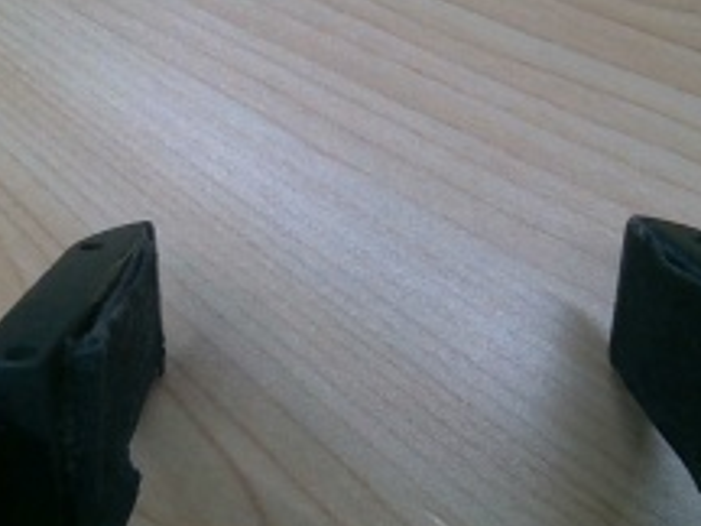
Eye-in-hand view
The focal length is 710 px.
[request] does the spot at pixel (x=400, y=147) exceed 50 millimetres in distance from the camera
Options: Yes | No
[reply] Yes
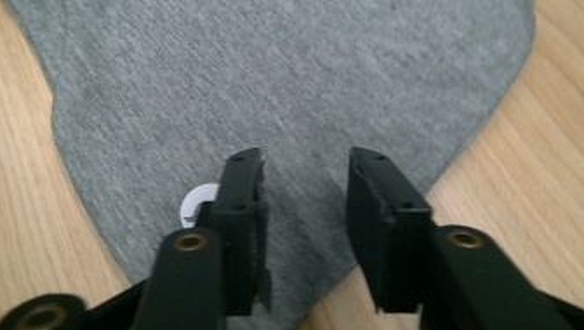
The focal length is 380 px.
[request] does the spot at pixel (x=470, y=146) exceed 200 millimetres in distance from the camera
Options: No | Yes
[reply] No
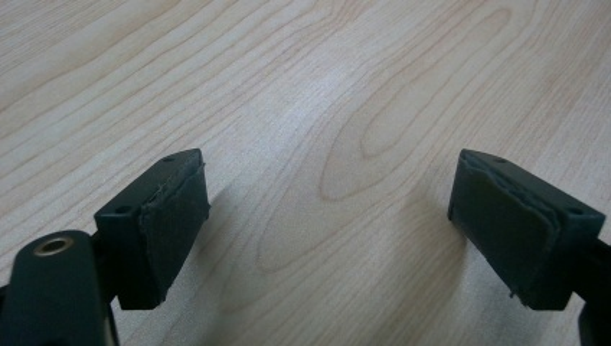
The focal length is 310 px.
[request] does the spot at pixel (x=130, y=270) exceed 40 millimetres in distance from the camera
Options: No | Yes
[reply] Yes
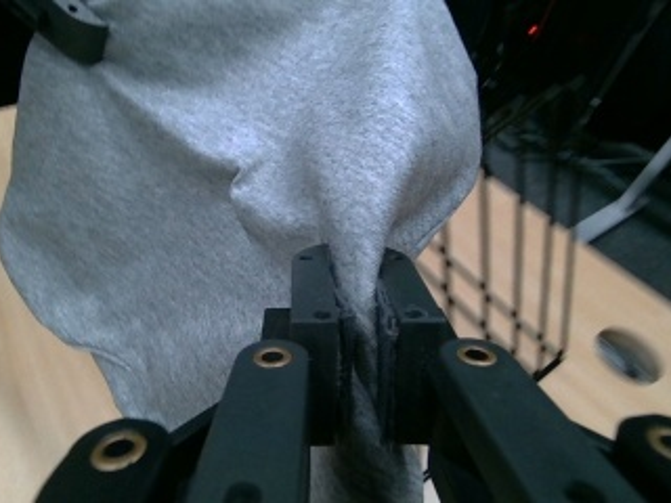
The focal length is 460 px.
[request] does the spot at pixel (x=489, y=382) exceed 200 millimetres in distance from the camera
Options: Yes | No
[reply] No
